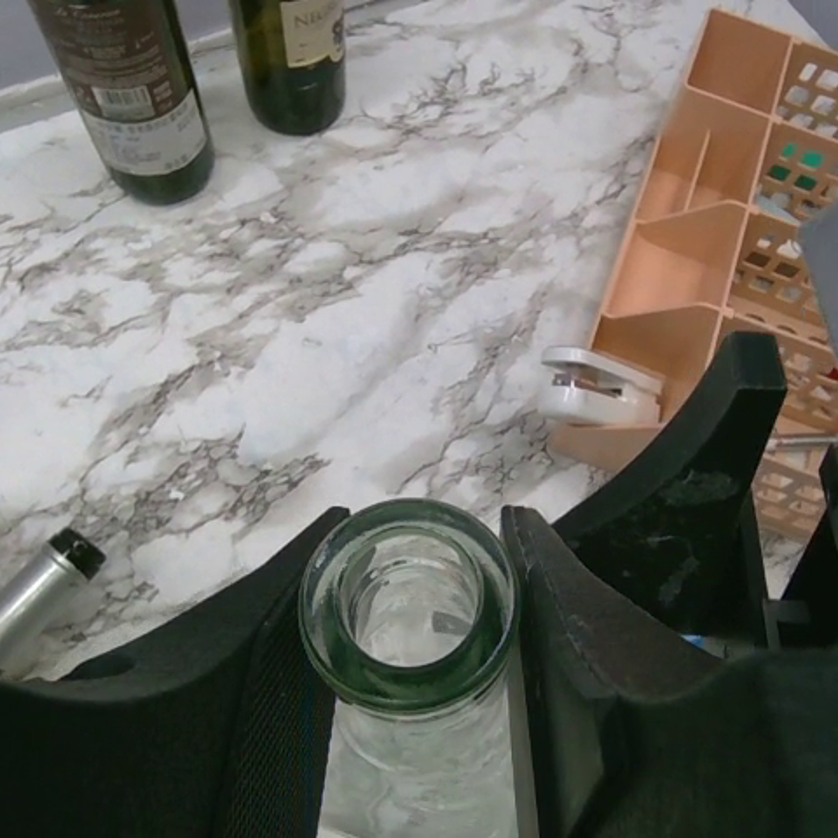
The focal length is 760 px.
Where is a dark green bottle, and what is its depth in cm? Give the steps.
Position in the image: (273, 61)
Edge pixels: (241, 68), (344, 68)
Span in pixels = 344 - 241 = 103 px
Physical span: about 7.0 cm
Distance = focal length * physical span / span in pixels = 760 * 7.0 / 103 = 51.7 cm
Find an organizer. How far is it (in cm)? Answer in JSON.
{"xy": [762, 135], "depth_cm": 50.0}
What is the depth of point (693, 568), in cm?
19.1
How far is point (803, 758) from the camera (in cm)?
3.3
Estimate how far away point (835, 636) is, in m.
0.162
